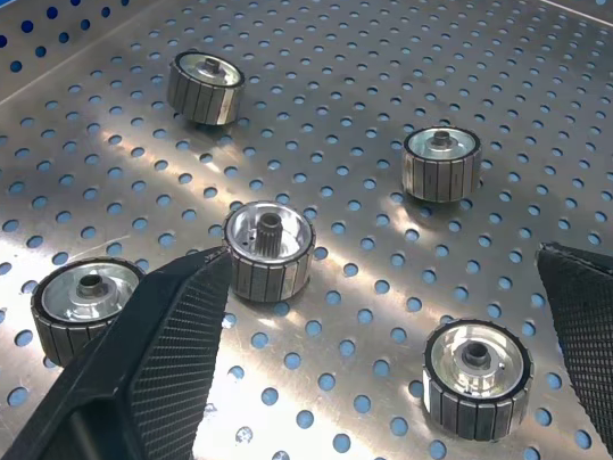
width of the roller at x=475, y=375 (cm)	4
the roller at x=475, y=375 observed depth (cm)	16
